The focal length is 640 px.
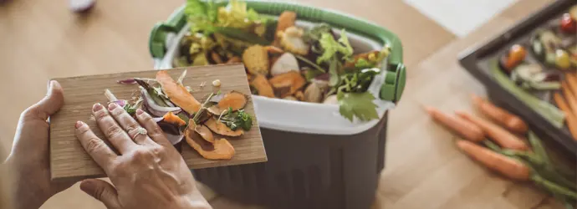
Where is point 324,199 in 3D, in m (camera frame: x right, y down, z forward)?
(0.07, 0.20, 1.34)

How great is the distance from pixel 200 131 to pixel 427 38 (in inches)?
40.0

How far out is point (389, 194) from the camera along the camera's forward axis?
1.47m

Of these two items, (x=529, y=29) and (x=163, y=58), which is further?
(x=529, y=29)

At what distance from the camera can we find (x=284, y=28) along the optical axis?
1.25 metres

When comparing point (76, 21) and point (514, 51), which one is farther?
point (76, 21)

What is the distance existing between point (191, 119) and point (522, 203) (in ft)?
2.90

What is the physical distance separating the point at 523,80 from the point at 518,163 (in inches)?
8.5

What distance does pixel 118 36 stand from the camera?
1.80 metres

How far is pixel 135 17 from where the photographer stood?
72.6 inches

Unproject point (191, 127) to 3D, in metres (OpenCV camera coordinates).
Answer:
(-0.14, 0.03, 0.89)

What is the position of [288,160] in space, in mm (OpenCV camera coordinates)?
(-1, 109, 1225)

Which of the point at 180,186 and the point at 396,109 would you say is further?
the point at 396,109

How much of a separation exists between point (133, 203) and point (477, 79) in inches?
41.0

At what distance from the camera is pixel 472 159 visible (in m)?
1.53

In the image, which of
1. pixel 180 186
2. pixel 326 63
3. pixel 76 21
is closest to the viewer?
pixel 180 186

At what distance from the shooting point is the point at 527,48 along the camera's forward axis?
1606mm

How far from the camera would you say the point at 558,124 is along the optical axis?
1460 millimetres

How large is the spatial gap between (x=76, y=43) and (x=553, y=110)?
4.14 ft

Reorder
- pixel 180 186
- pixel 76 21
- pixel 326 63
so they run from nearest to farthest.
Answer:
pixel 180 186 → pixel 326 63 → pixel 76 21

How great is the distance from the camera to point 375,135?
117 cm

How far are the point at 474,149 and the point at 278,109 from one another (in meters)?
0.60

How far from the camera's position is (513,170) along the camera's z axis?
144cm
